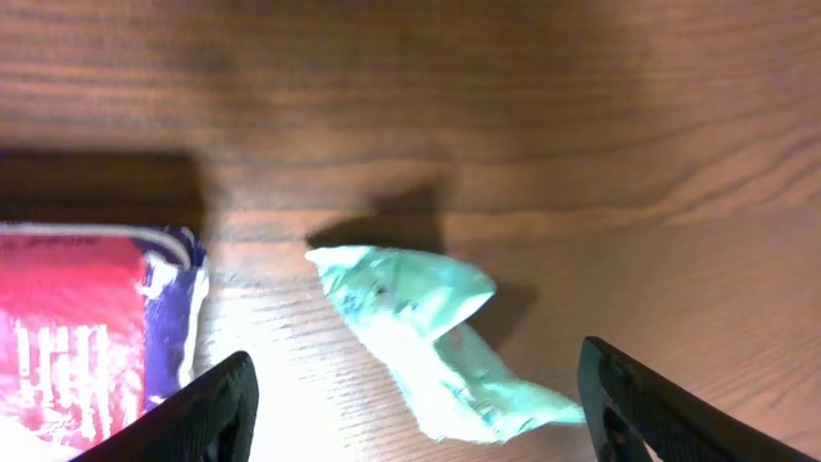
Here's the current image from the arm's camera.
How far is the teal packet from me, looking through this camera?
(A) 9 centimetres
(B) 16 centimetres
(B)
